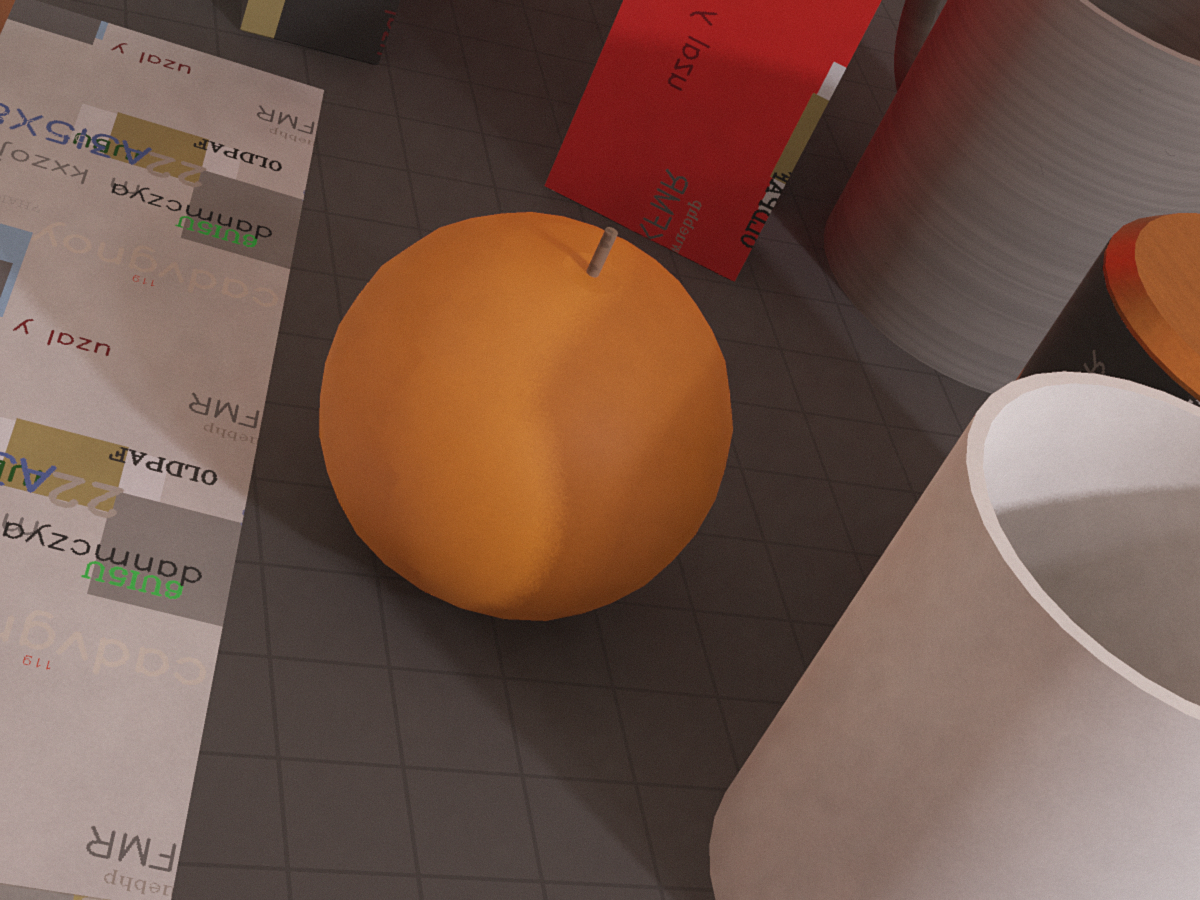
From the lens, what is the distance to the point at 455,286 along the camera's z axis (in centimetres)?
36.5

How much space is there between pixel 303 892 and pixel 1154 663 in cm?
16.6

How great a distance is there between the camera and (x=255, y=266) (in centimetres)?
46.0

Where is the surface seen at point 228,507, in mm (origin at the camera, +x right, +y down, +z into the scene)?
(-76, 12, 401)

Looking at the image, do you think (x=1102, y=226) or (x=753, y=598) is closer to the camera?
(x=753, y=598)

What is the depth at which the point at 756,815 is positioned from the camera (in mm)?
364

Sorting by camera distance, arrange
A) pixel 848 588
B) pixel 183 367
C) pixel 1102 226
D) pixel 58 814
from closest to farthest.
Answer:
pixel 58 814
pixel 183 367
pixel 848 588
pixel 1102 226

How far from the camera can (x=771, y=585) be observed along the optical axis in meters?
0.45

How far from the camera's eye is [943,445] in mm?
508

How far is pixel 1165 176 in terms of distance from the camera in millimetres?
488

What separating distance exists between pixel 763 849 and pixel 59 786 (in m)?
0.12

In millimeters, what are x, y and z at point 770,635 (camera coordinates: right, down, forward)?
(37, 41, 433)

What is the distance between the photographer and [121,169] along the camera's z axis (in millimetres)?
468

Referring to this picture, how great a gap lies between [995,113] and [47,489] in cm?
25.0

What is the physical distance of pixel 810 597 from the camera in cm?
44.7

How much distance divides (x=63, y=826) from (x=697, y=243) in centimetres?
25.2

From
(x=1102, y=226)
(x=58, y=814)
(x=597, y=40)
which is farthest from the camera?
(x=597, y=40)

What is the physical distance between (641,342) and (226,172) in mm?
159

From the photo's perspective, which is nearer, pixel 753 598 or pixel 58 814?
pixel 58 814

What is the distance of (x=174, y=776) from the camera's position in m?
0.35

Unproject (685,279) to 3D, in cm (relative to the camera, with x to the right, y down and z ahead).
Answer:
(2.3, -4.5, 52.0)

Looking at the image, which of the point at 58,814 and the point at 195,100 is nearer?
the point at 58,814

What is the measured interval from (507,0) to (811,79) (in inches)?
5.49
